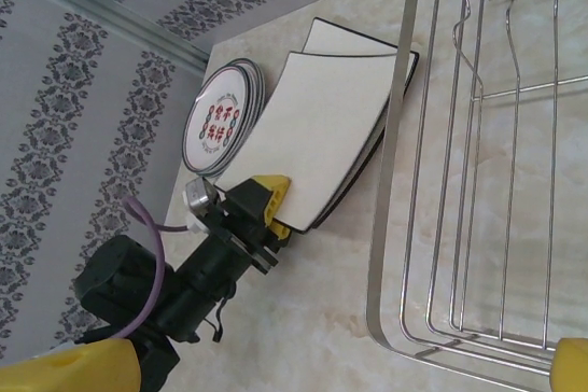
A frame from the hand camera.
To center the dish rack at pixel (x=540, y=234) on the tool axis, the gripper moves 0.153 metres right and 0.093 metres down.
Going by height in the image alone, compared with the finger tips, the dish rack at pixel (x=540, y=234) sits higher.
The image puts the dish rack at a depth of 0.327 metres.
